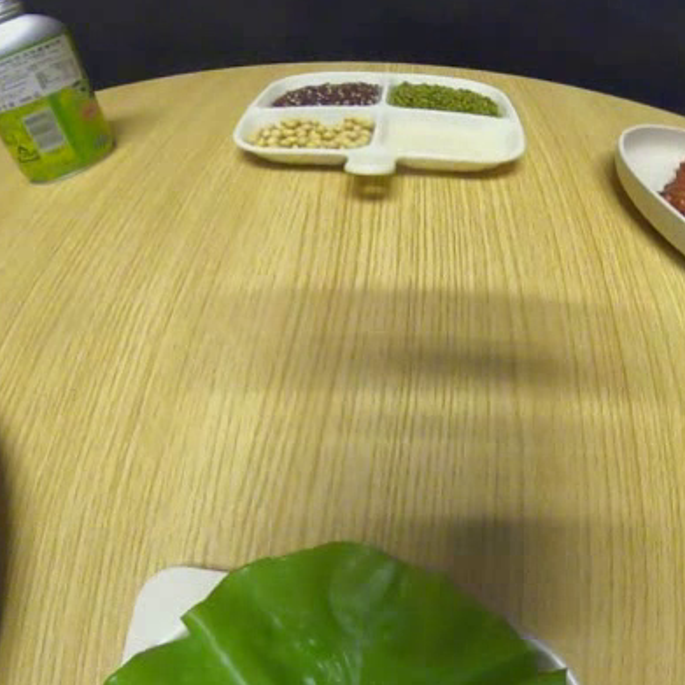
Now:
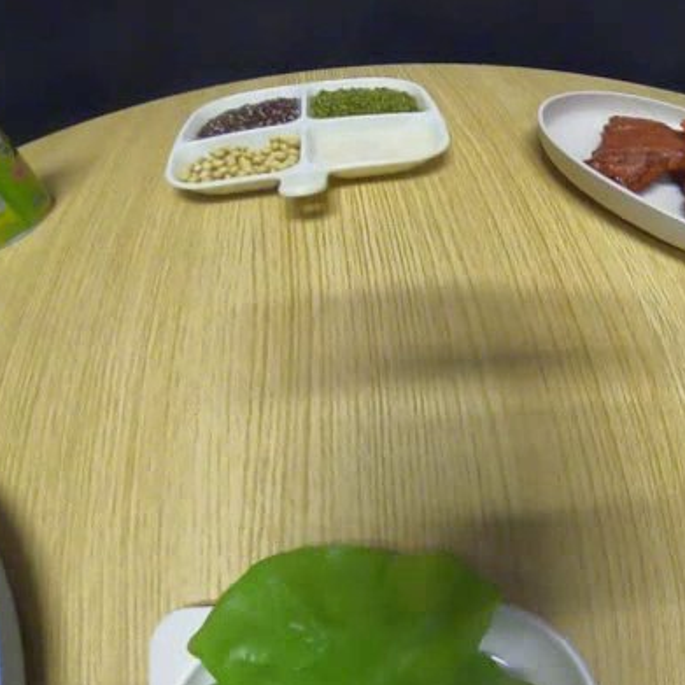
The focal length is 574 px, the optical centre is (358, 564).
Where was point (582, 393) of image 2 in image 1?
[614, 416]
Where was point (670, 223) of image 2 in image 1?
out of view
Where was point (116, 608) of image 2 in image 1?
[90, 556]
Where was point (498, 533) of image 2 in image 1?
[504, 541]
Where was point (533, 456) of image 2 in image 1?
[553, 469]
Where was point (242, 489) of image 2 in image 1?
[247, 455]
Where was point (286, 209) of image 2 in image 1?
[347, 187]
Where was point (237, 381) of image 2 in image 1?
[265, 345]
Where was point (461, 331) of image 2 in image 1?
[503, 334]
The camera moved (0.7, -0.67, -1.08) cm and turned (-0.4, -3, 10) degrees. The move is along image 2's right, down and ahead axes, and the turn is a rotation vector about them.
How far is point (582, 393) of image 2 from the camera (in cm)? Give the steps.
In image 1: (614, 416)
Lens distortion: too large to triangulate
Depth by eye: about 19.6 cm
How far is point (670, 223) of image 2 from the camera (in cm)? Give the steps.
In image 1: out of view, so can't triangulate
Depth by eye: about 18.0 cm
